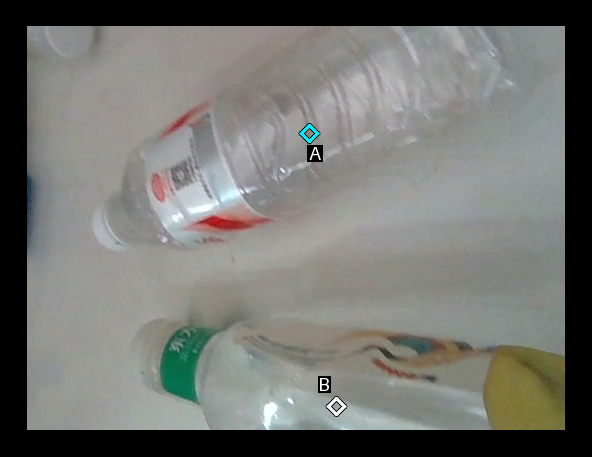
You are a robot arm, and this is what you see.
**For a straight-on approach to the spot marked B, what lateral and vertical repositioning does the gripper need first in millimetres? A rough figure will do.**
Lining up the fingers on the spot marked B means moving them 39 millimeters right and 90 millimeters down.

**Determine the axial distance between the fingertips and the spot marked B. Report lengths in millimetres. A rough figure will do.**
The axial distance from the jaws to the spot marked B is 67 millimeters.

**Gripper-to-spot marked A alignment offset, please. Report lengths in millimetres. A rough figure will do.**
Relative to where the gripper currently aims, the spot marked A lies 27 millimeters right and 4 millimeters up.

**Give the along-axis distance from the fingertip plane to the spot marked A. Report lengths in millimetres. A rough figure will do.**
The forward offset of the spot marked A from the gripper's fingertips along the tool axis is 109 millimeters.

